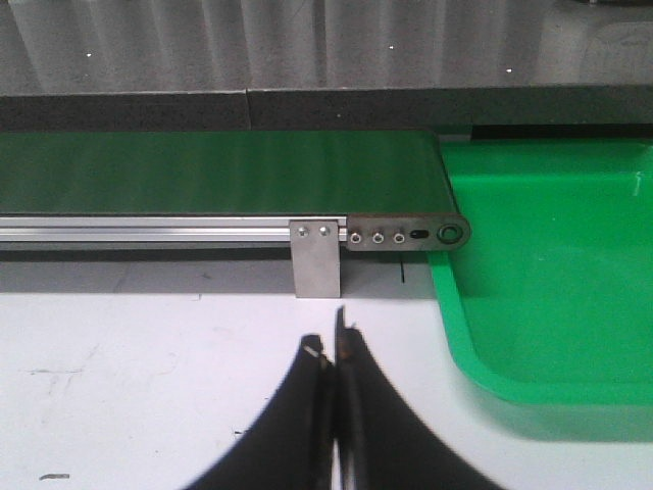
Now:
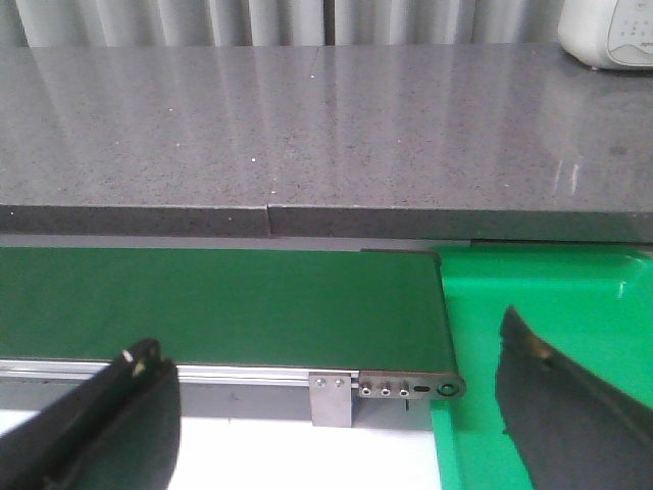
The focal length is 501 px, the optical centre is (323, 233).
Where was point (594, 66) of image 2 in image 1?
[592, 0]
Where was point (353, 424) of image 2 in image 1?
[342, 293]
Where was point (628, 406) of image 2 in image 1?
on the gripper
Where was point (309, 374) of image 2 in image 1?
[290, 222]
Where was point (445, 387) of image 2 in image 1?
[446, 231]
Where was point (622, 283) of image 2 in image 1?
[638, 175]
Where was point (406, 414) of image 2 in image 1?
[403, 285]
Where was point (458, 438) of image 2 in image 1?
[463, 303]
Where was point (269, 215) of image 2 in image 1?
[249, 103]
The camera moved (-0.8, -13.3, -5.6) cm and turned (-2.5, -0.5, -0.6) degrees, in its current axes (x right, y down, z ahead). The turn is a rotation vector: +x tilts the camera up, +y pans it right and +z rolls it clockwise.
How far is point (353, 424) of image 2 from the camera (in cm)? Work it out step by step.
Same point in image 1: (342, 293)
Lens distortion: small
Corrected for the turn = (342, 293) rotated by (2.5, 0.5, 0.6) degrees = (346, 271)
Shift in y = 271 - 424 = -153 px
Pixels from centre = 271 - 233 = 38 px
Depth = (focal length × move down - pixels from centre × move ahead) / shift = (501 × (-13.3) - 38 × (-5.6)) / (-153) = (-6663.3 - (-212.8)) / (-153) = -6450.5 / (-153) = 42.2 cm
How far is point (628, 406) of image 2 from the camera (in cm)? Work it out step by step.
Same point in image 1: it moves with the camera, so can't triangulate
Estimated depth ≈ 8.0 cm
